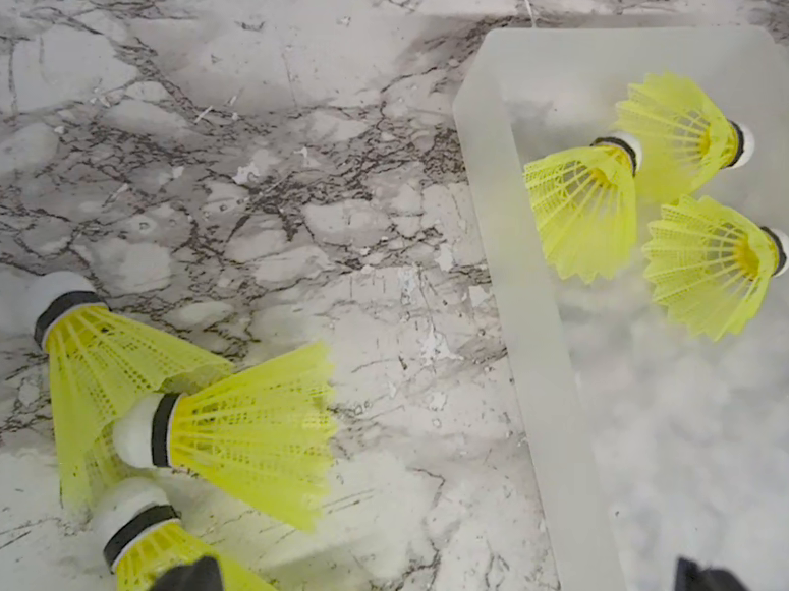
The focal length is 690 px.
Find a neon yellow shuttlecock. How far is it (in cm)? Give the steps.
Location: (714, 259)
Endpoints: (671, 316), (741, 214)
Size in pixels = √((741 - 671)² + (316 - 214)²) = 124 px
Real size ≈ 5.8 cm
Distance from the camera = focal length × real size / size in pixels = 690 × 5.8 / 124 = 32.3 cm
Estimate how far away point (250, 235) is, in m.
0.308
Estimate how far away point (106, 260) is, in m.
0.287
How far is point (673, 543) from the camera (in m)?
0.311
